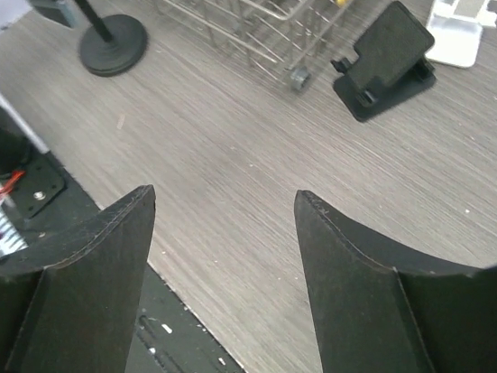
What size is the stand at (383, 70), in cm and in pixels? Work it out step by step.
Real size ≈ 12.8 cm
Edges: (346, 106), (426, 30)
Apparent size = √((426 − 346)² + (106 − 30)²) = 110 px
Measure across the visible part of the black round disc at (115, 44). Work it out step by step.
Real size ≈ 10.6 cm
Edges: (85, 66), (141, 25)
Apparent size = √((141 − 85)² + (66 − 25)²) = 69 px
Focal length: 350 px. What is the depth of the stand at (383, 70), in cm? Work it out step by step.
Distance from the camera = focal length × real size ÷ apparent size = 350 × 12.8 ÷ 110 = 40.7 cm
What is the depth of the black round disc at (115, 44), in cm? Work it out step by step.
Distance from the camera = focal length × real size ÷ apparent size = 350 × 10.6 ÷ 69 = 53.8 cm
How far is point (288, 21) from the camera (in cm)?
31.8
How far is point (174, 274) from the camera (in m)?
0.413
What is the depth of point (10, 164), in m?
0.466
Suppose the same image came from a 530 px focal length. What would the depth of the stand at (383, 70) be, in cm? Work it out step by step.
Distance from the camera = focal length × real size ÷ apparent size = 530 × 12.8 ÷ 110 = 61.7 cm
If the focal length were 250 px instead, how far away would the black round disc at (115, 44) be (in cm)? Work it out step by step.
Distance from the camera = focal length × real size ÷ apparent size = 250 × 10.6 ÷ 69 = 38.4 cm
